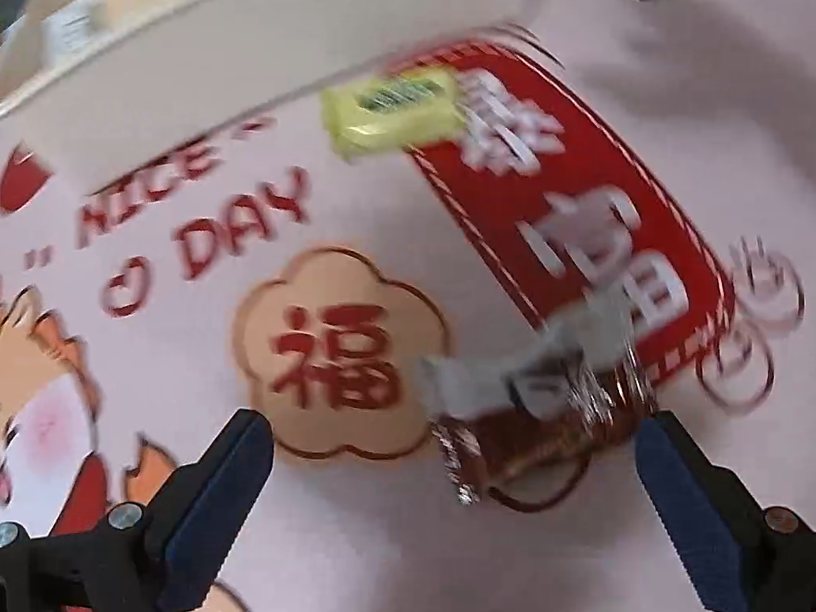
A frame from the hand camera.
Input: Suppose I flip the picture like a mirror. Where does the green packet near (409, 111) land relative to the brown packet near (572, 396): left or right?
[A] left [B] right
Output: [B] right
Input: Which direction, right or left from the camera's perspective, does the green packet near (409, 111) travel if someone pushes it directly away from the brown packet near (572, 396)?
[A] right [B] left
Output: [B] left
